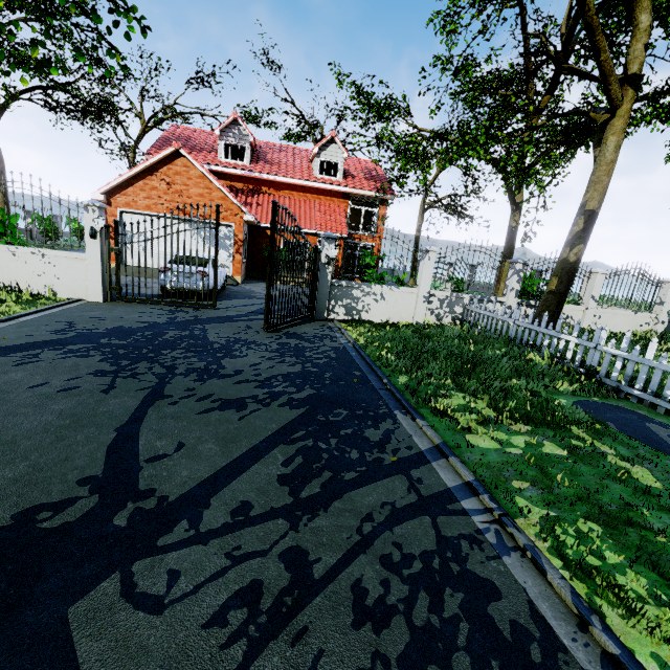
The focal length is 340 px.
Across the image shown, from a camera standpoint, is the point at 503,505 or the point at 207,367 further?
the point at 207,367

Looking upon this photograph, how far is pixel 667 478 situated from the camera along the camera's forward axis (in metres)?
3.58

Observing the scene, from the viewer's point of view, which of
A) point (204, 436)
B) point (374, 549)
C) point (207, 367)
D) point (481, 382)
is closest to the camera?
point (374, 549)

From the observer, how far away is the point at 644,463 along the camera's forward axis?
152 inches

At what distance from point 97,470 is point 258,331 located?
5.38m

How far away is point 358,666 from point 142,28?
753 cm

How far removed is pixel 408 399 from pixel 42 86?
86.5 feet

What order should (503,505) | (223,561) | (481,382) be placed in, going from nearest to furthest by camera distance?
(223,561) < (503,505) < (481,382)

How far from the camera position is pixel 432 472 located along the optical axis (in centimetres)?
338

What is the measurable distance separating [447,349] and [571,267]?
552 centimetres

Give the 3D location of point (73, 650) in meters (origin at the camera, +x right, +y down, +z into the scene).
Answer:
(-1.25, 1.51, 1.60)

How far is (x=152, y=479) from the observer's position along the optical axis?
2.77m

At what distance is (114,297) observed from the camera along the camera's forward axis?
9.85 m

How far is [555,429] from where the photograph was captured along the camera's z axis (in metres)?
4.46

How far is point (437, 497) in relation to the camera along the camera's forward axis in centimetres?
301

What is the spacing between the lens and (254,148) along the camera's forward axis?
22.7 metres

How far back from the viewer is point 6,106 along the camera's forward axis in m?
19.2

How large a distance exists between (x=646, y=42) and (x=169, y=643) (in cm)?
1553

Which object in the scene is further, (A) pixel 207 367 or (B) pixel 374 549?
(A) pixel 207 367

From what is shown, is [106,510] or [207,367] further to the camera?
[207,367]

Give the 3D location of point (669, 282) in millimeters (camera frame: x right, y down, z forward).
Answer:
(12566, -1986, 12586)

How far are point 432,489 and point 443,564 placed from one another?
2.70 ft

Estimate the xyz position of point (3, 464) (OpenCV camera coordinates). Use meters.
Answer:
(-2.71, 1.06, 2.74)
